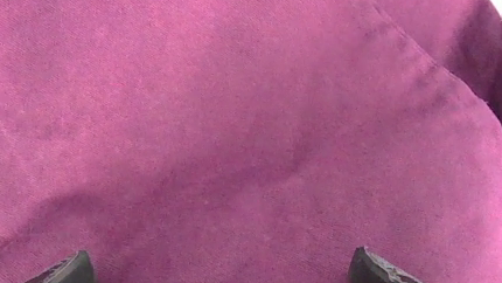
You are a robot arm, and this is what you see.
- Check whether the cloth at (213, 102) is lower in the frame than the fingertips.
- no
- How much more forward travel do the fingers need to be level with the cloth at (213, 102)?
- roughly 73 mm
